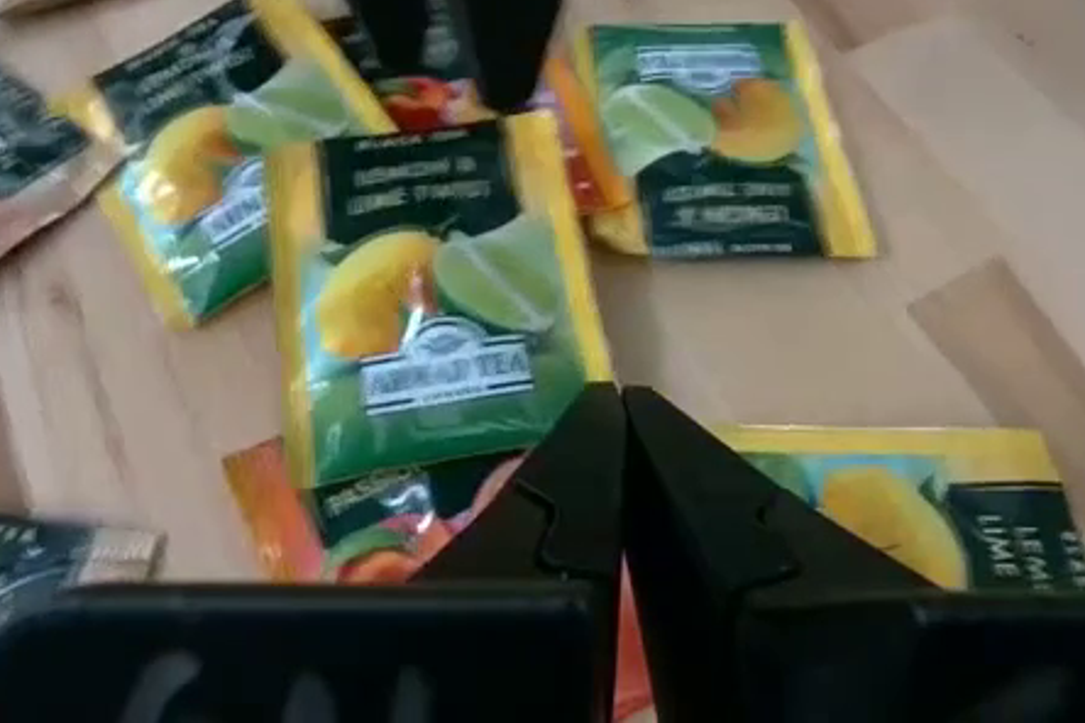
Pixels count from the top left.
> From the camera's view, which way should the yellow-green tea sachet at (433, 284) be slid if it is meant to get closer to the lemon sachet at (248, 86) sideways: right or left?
left
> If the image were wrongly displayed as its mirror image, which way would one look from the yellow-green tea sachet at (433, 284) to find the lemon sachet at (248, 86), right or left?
right
